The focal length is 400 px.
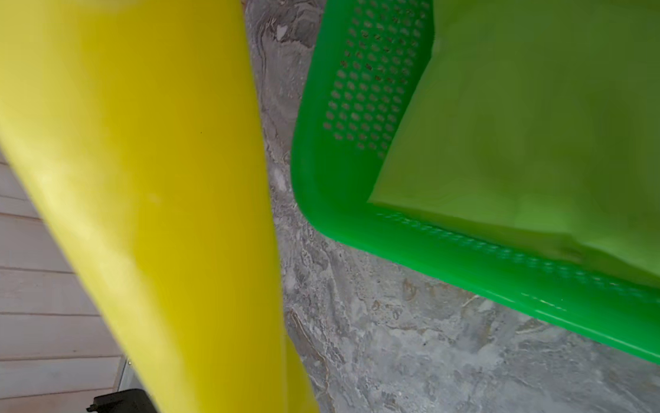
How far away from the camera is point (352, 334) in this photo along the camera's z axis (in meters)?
0.36

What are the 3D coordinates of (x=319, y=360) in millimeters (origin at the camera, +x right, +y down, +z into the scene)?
(-12, 143, 385)

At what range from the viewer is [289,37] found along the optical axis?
508mm

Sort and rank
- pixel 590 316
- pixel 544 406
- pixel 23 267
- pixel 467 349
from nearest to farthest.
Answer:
1. pixel 590 316
2. pixel 544 406
3. pixel 467 349
4. pixel 23 267

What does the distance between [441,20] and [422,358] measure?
0.23m

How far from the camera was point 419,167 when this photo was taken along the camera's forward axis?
0.831 feet

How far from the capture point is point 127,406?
1.151 ft

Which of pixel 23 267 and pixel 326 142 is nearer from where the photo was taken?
pixel 326 142

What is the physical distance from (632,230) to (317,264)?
10.64 inches

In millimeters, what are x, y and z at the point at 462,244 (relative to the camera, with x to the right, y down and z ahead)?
(70, 20, 220)

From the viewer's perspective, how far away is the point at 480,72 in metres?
0.25

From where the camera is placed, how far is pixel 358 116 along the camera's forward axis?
317 mm

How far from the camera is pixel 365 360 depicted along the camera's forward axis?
13.76 inches

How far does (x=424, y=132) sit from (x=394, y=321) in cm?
15.6

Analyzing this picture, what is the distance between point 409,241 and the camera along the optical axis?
232mm

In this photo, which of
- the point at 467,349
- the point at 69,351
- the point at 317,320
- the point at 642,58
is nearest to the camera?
the point at 642,58

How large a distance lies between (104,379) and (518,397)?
69.0 centimetres

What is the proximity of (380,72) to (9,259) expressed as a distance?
0.55 metres

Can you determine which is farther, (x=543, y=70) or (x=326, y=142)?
(x=326, y=142)

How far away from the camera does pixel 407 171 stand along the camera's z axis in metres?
0.26

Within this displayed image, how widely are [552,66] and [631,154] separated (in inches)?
2.24

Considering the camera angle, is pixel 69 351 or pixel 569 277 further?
pixel 69 351

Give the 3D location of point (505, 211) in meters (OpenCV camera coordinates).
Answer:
(0.091, 0.004, 0.219)
